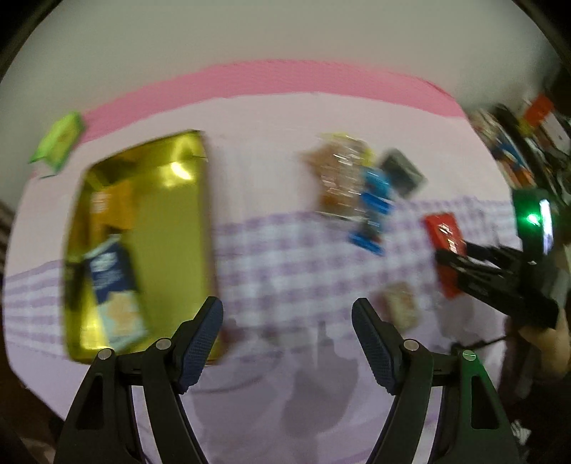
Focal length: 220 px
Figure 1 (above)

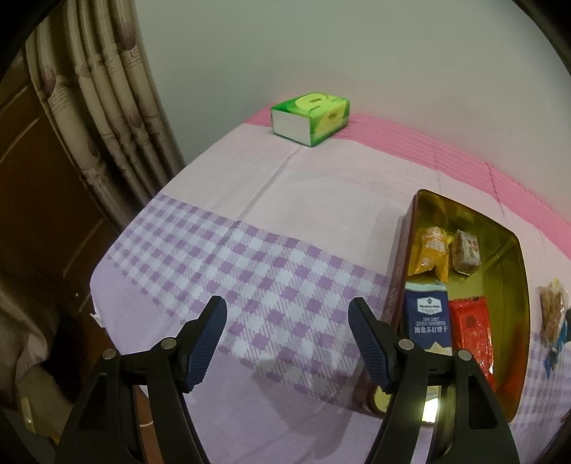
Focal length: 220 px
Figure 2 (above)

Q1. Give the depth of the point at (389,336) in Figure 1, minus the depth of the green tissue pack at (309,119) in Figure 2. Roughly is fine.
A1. -0.24 m

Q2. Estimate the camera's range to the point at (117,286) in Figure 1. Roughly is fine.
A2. 0.17 m

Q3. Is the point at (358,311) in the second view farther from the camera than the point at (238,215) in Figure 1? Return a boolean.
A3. False

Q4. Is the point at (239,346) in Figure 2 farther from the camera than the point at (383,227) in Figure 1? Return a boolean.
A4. False

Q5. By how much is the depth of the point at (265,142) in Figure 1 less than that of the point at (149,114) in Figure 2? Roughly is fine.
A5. 0.37 m

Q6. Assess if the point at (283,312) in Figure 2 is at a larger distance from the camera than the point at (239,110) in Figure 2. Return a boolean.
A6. False

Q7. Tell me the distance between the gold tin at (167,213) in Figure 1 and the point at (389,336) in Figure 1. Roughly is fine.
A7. 0.24 m

